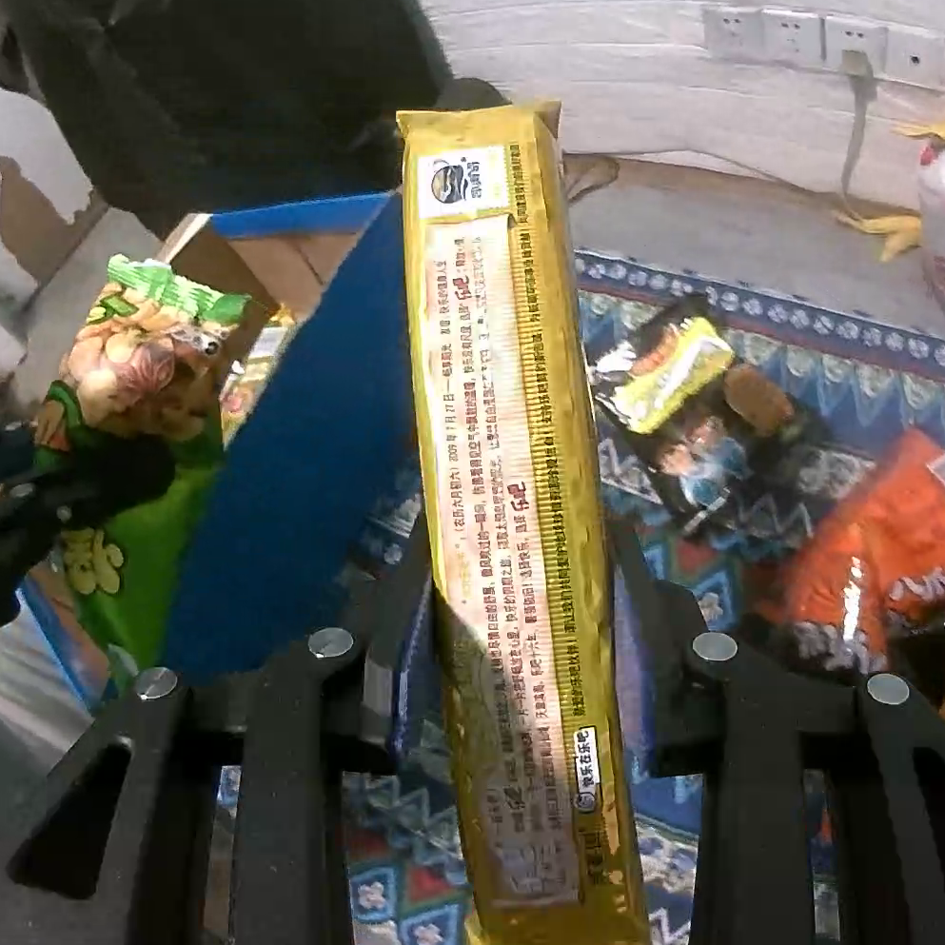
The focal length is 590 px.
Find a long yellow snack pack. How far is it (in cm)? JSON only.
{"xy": [498, 367], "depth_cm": 10.4}
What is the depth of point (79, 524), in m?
0.126
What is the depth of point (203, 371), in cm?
14.1
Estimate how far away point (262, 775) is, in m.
0.051
